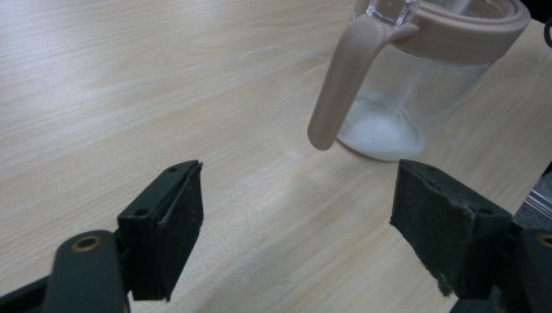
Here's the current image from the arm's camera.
> What's the camera-distance offset of pixel (67,118) beyond the jar at (417,84)?
4 cm
> What's the camera-distance offset of pixel (283,99) beyond pixel (366,262)?
7 cm
> What's the camera-distance offset of pixel (524,167) beyond pixel (357,107)?
4 cm
> What's the camera-distance offset of pixel (74,77) beyond pixel (47,180)?
5 cm
